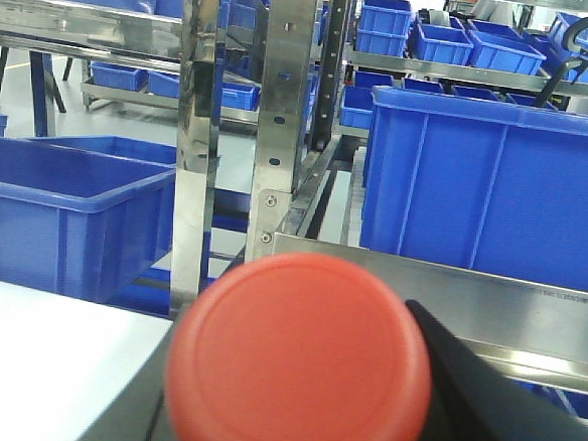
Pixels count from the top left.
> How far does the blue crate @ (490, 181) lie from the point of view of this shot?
~442 mm
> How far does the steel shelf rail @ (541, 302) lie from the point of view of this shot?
~458 mm
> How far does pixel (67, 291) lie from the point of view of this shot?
~664 mm
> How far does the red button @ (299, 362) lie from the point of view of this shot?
~75 mm
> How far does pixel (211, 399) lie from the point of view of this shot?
~72 mm
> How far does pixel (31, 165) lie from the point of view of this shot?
~979 mm
